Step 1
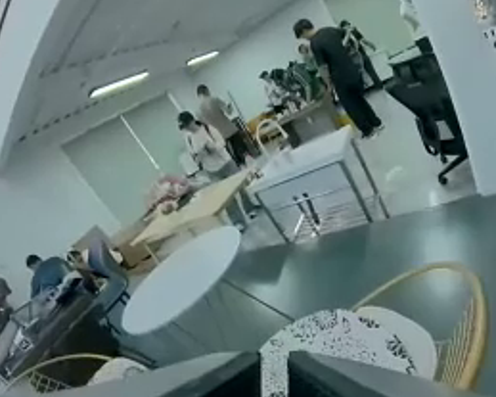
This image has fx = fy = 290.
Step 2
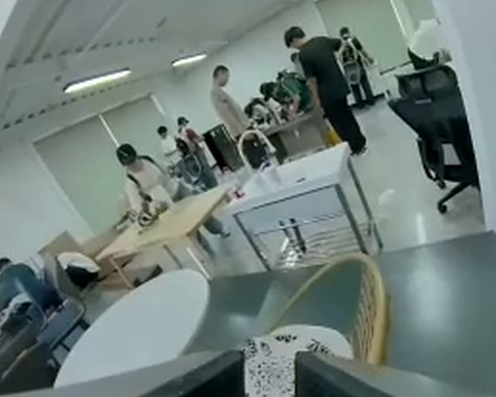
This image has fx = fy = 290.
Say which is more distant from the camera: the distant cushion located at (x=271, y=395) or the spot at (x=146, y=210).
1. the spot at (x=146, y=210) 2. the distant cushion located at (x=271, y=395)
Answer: 1
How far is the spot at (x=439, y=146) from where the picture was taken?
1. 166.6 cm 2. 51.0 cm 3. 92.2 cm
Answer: 1
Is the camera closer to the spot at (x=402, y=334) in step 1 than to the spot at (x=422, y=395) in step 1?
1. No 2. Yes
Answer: 1
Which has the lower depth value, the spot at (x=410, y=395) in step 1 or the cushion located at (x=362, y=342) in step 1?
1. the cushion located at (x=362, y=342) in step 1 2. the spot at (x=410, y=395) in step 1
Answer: 2
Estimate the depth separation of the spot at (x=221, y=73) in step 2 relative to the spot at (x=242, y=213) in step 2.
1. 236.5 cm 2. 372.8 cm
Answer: 1
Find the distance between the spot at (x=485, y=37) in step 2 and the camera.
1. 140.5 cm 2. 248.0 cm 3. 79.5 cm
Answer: 3
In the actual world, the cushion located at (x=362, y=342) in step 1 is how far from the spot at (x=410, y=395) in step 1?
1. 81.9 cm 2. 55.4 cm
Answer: 2
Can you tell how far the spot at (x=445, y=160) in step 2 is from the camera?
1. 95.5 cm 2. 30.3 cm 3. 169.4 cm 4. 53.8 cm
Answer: 3
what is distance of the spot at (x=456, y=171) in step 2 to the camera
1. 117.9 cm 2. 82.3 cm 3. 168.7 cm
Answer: 3
